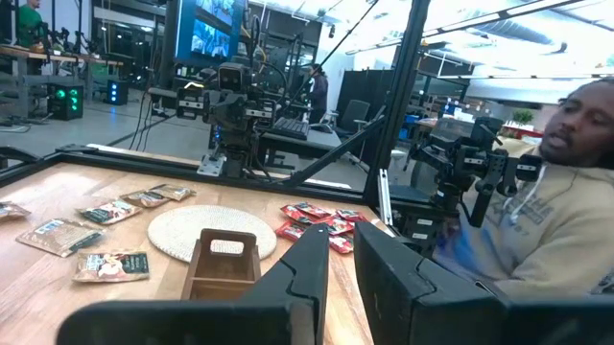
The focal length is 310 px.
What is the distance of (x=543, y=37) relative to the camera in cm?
441.1

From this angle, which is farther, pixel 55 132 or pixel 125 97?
pixel 125 97

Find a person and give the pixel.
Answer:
(542, 230)

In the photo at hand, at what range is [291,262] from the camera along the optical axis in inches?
2.90

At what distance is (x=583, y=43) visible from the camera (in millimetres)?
4346

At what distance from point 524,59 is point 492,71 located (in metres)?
0.435

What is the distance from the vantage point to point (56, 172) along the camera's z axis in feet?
1.982

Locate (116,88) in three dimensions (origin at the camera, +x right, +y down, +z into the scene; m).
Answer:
(-2.888, -1.308, 4.607)

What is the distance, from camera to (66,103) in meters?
3.833

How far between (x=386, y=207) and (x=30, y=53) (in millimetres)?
4419

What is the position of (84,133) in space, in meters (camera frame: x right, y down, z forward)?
(-2.547, -0.480, 3.486)

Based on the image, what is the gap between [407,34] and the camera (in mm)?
733

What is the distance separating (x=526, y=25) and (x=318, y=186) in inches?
203.26

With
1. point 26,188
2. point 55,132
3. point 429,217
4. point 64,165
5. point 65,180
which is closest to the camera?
point 26,188

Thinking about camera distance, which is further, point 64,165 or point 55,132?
point 55,132

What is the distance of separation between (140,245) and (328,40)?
4.731m

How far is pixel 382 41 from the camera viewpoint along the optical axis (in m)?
4.435

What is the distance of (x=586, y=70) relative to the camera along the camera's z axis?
14.555 feet
